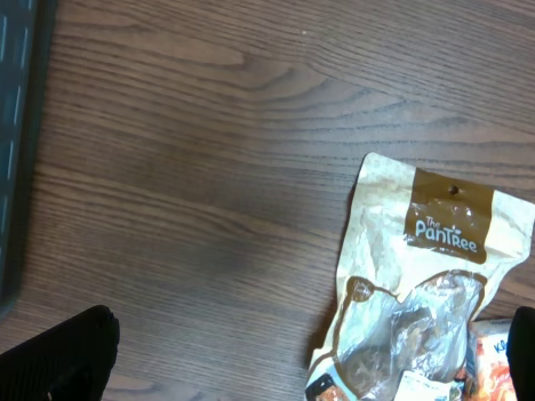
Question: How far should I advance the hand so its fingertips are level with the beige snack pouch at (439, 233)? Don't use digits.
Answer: seven inches

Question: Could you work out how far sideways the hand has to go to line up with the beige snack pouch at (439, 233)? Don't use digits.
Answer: four inches to the right

